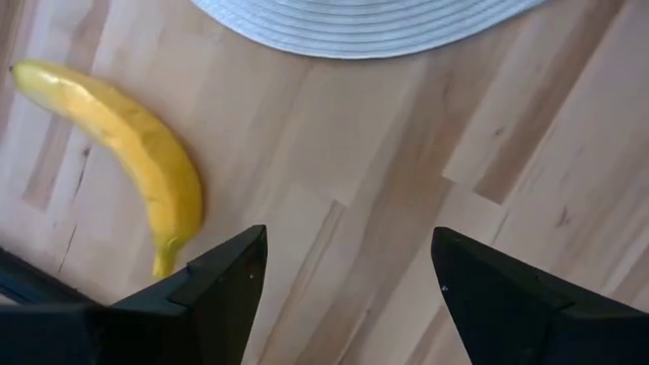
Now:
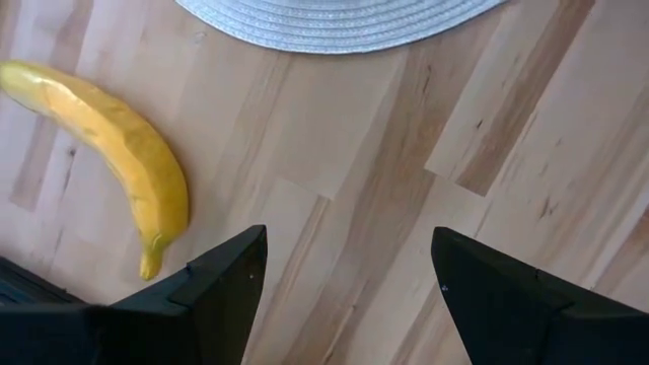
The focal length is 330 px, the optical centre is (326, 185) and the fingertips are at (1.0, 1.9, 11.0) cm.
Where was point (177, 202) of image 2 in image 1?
[192, 204]
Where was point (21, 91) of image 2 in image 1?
[38, 91]
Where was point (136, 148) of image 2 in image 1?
[152, 150]
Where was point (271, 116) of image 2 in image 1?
[287, 120]
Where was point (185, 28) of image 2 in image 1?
[202, 30]
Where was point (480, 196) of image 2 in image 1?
[496, 204]
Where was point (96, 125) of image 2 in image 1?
[113, 126]
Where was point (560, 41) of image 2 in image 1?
[583, 49]
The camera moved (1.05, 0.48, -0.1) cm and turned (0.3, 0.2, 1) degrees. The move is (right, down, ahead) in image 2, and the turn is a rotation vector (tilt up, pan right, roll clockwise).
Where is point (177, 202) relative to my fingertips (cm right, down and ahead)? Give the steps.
Match in image 1: (192, 204)
Lens distortion: small
With the camera's turn undone = (192, 204) rotated by (-0.3, -0.2, -1) degrees = (191, 208)
Disparity in x = 191 - 177 = 14 px
Pixels from centre = 191 - 326 = -135 px
Depth = (focal length · move right - pixels from centre · move ahead) / disparity = (330 · 1.05 - (-135) · (-0.1)) / 14 = (346.5 - 13.5) / 14 = 333 / 14 = 23.8 cm
Right of the camera = (x - centre x) · depth / focal length = (177 - 326) · 23.8 / 330 = -10.7 cm
Down from the camera = (y - centre y) · depth / focal length = (202 - 185) · 23.8 / 330 = 1.2 cm
Offset = (right, down, depth) - fingertips = (-10.7, 1.2, 23.8) - (1.0, 1.9, 11.0) = (-11.7, -0.7, 12.8) cm
Between the fingers? no
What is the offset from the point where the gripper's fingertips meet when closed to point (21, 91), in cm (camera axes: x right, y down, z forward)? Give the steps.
Match in image 1: (38, 91)
Lens distortion: small
With the camera's turn undone = (38, 91) rotated by (-0.3, -0.2, -1) degrees = (35, 98)
Disparity in x = 35 - 21 = 14 px
Pixels from centre = 35 - 326 = -291 px
Depth = (focal length · move right - pixels from centre · move ahead) / disparity = (330 · 1.05 - (-291) · (-0.1)) / 14 = (346.5 - 29.1) / 14 = 317.4 / 14 = 22.7 cm
Right of the camera ≈ -21.3 cm
Down from the camera ≈ -6.5 cm
Offset = (right, down, depth) - fingertips = (-21.3, -6.5, 22.7) - (1.0, 1.9, 11.0) = (-22.3, -8.4, 11.7) cm
Between the fingers? no
